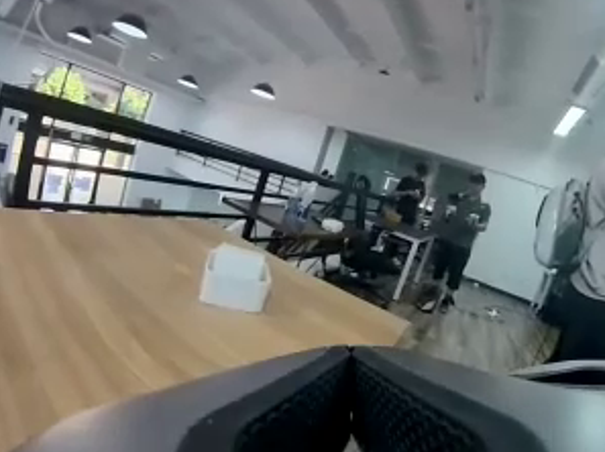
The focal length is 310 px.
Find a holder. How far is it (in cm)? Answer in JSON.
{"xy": [235, 273], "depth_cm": 56.0}
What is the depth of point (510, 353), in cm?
257.1
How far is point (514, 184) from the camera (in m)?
4.845
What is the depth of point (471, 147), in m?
5.055
